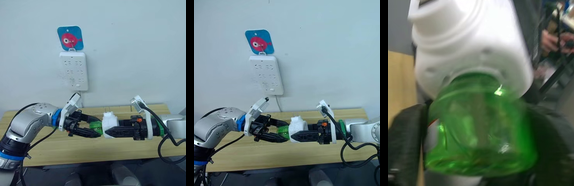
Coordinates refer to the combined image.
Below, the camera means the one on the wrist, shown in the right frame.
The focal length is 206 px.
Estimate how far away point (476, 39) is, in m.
0.080
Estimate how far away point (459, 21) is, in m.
0.079
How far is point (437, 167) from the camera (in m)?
0.078
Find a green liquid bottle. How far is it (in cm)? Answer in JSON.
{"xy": [479, 130], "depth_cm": 7.3}
